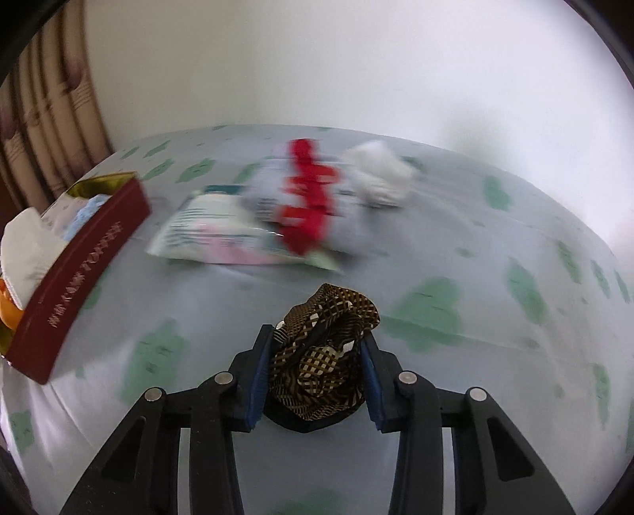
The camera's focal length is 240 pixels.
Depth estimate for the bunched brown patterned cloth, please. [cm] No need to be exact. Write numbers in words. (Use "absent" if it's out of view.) Ten centimetres
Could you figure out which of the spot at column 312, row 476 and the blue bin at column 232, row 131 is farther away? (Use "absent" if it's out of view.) absent
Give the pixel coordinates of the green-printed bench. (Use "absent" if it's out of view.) column 456, row 317
